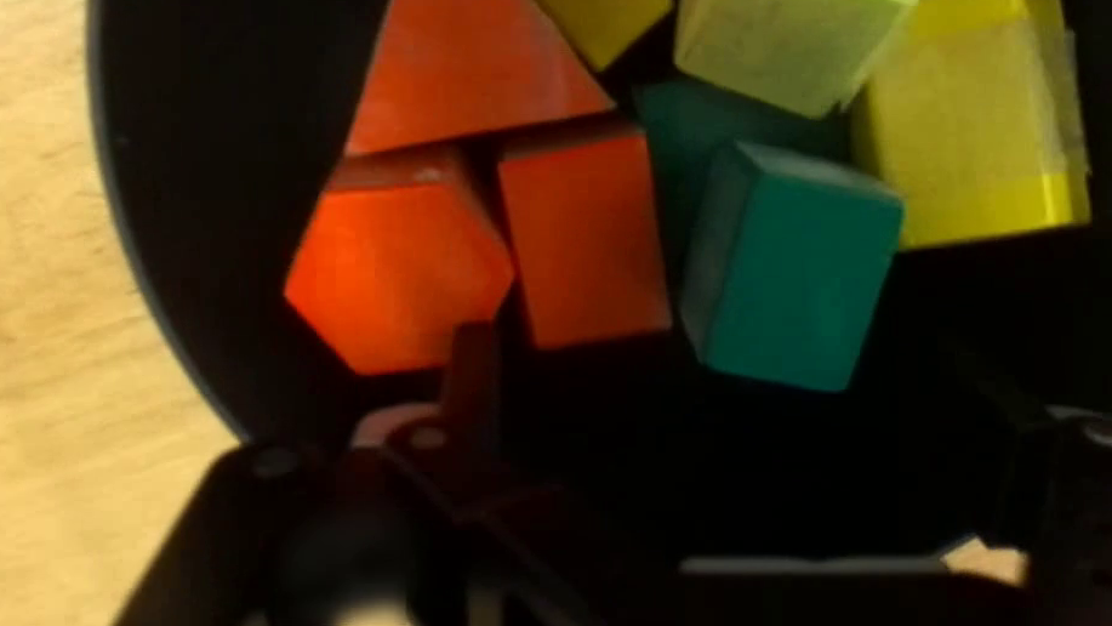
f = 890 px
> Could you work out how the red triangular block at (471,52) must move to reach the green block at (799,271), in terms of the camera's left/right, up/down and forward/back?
right: 51 mm, down: 36 mm, back: 13 mm
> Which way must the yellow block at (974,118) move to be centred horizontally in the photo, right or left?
left
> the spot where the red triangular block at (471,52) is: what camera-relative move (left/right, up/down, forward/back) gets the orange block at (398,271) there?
right: 13 mm, up: 36 mm, back: 4 mm
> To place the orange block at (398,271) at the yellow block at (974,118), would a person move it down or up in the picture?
up
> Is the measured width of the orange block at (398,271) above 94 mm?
no
